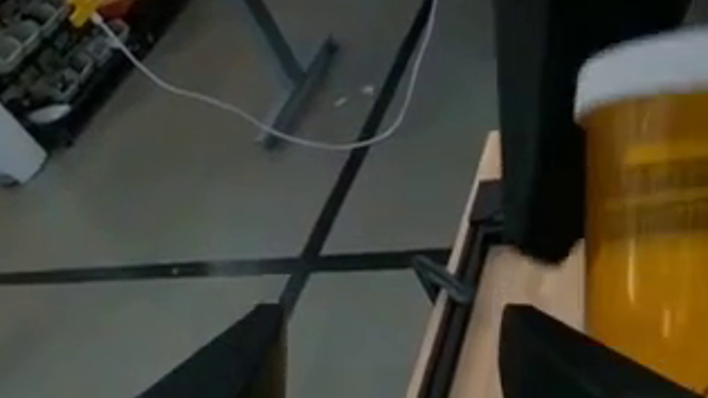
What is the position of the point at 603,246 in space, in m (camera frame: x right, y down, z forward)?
(0.034, 0.006, 0.100)

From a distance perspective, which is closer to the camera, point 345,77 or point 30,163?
point 345,77

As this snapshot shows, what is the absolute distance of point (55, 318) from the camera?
2742 mm

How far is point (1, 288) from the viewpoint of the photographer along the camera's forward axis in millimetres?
3115

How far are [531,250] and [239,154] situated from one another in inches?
119.37

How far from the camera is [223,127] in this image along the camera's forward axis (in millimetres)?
3343

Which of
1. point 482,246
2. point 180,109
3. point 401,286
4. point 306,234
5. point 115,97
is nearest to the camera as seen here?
point 482,246

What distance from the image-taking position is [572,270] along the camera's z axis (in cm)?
68.4

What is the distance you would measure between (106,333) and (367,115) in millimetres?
1260

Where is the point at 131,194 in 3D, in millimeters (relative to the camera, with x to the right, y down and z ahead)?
(-998, -19, 3238)

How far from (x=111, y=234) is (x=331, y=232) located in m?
1.157

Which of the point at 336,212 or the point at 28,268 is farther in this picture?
the point at 28,268

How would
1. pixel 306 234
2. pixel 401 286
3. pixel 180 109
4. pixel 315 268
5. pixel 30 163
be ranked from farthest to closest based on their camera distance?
pixel 30 163 → pixel 180 109 → pixel 306 234 → pixel 315 268 → pixel 401 286

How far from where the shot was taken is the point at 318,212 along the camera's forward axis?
2.521 meters

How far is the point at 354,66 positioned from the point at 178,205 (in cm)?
96.8

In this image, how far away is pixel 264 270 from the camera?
7.829 feet

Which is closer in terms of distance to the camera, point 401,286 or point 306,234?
point 401,286

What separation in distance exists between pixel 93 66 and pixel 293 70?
1729mm

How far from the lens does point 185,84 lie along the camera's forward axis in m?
3.952

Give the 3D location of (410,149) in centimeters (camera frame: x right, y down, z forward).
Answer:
(19.4, -17.2, 255.7)

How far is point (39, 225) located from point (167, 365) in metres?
1.549

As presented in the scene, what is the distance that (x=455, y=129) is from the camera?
2515mm

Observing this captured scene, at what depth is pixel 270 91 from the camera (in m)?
3.396
